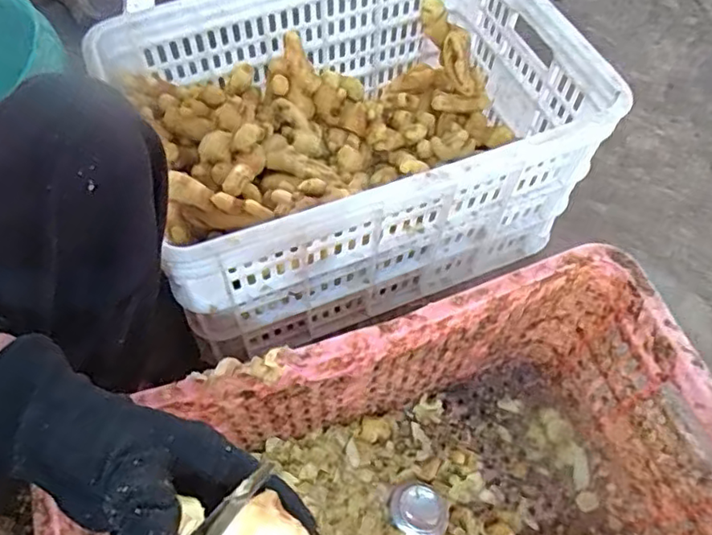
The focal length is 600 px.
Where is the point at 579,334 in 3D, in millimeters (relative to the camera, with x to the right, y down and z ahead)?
(235, 70, 650)

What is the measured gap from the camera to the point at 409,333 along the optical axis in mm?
517

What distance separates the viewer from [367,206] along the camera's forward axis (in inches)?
22.64

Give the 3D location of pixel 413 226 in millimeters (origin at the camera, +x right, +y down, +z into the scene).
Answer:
(63, -46, 672)

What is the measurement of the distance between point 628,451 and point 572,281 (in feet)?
0.618

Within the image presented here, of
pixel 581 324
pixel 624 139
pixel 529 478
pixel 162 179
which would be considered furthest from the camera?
pixel 624 139

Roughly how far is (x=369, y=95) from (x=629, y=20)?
538 mm

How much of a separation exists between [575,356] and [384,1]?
1.709 feet

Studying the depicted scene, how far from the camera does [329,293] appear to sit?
0.720 m

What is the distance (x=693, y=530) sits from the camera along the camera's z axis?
0.562m

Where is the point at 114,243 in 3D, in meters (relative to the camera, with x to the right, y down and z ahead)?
(-0.172, -0.017, 0.424)

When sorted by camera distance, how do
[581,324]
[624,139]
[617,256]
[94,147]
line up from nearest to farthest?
[94,147]
[617,256]
[581,324]
[624,139]

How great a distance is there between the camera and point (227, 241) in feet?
1.745

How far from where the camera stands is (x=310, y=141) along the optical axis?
786mm

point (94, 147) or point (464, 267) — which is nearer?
point (94, 147)

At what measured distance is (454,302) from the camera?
52.6cm

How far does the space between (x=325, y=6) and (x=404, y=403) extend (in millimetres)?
517

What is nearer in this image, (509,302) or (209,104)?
(509,302)

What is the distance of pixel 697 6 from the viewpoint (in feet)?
3.638

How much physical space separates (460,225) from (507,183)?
79mm

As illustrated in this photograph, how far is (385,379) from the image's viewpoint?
607mm

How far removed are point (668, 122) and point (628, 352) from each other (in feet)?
1.899

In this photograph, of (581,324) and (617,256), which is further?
(581,324)
